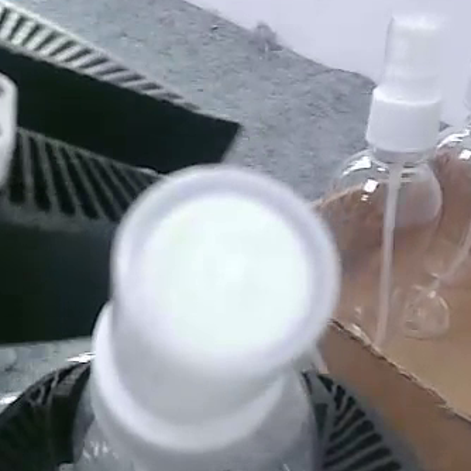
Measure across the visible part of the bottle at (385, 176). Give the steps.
True size ≈ 3.5 cm
Edge pixels: (345, 163), (440, 195)
Apparent size = √((440 - 345)² + (195 - 163)²) = 100 px
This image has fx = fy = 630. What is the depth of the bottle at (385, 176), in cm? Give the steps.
Depth = focal length · true size / apparent size = 630 · 3.5 / 100 = 22.1 cm
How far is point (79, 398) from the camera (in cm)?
11.2
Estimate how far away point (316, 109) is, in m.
0.477
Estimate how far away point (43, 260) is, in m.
0.087
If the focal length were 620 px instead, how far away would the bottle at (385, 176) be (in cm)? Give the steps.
Depth = focal length · true size / apparent size = 620 · 3.5 / 100 = 21.7 cm
